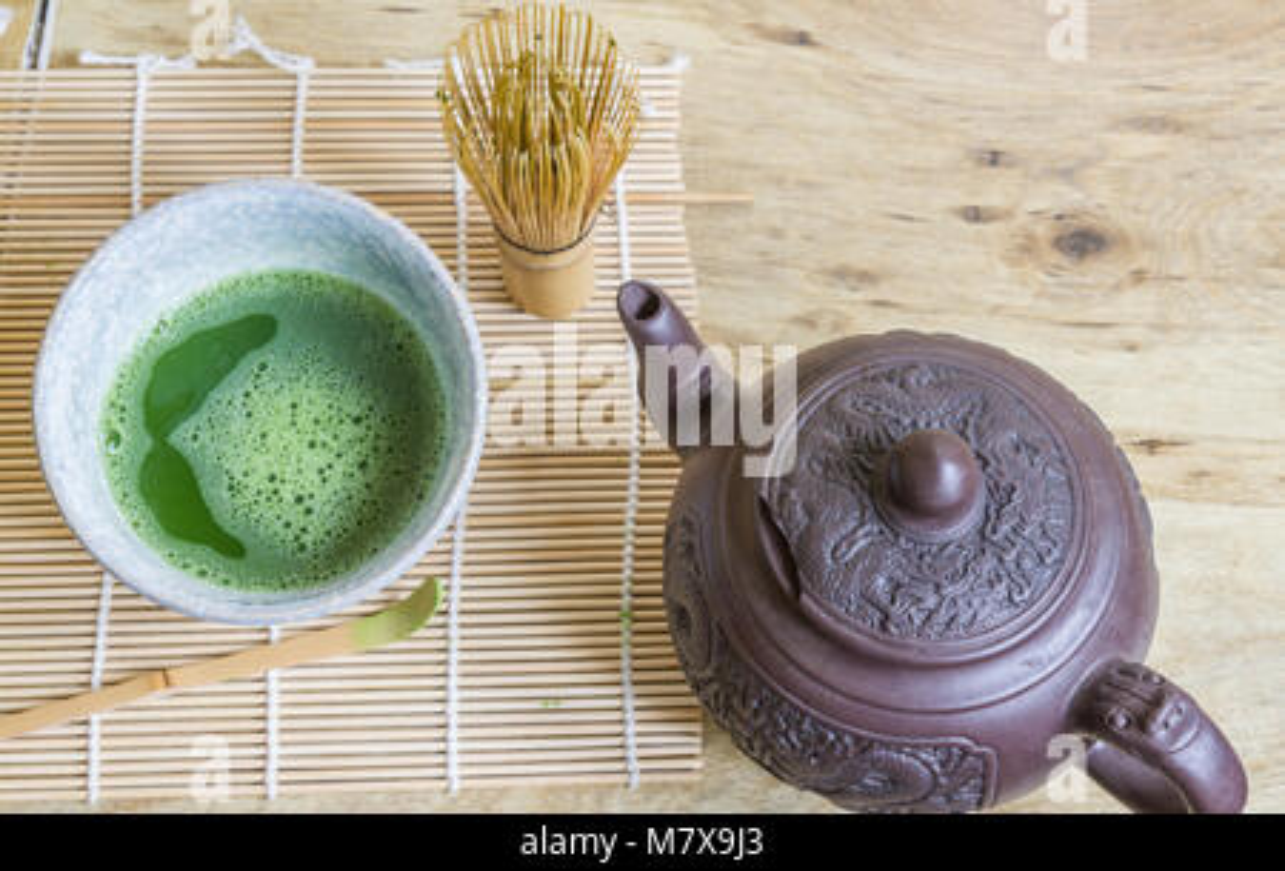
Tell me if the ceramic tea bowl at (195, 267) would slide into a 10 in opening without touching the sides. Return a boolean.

True

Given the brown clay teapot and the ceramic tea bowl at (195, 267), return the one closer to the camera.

The brown clay teapot

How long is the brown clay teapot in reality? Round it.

Approx. 8 in

